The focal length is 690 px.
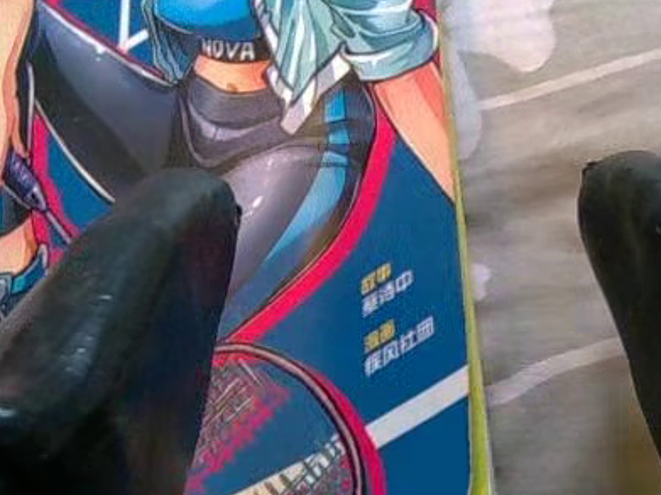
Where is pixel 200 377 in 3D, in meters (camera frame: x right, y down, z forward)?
(-0.016, 0.016, 0.088)

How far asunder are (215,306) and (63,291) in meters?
0.03

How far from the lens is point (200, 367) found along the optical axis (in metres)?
0.09

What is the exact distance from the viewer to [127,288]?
66 mm

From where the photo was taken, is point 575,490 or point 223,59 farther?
point 223,59

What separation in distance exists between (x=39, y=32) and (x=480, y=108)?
0.365 ft

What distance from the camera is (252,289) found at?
132 millimetres

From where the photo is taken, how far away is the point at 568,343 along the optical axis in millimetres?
117

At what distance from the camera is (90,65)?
0.543 feet

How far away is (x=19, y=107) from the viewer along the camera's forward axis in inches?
6.67

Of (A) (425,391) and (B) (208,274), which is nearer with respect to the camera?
(B) (208,274)

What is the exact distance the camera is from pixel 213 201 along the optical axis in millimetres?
92

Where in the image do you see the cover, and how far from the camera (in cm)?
(212,16), 15.7 cm

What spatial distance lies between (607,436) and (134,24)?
0.14m

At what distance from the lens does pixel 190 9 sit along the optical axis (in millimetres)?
160

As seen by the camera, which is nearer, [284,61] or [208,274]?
[208,274]

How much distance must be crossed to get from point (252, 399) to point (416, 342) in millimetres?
32

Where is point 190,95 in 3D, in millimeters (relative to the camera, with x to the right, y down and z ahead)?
(-30, -33, 153)
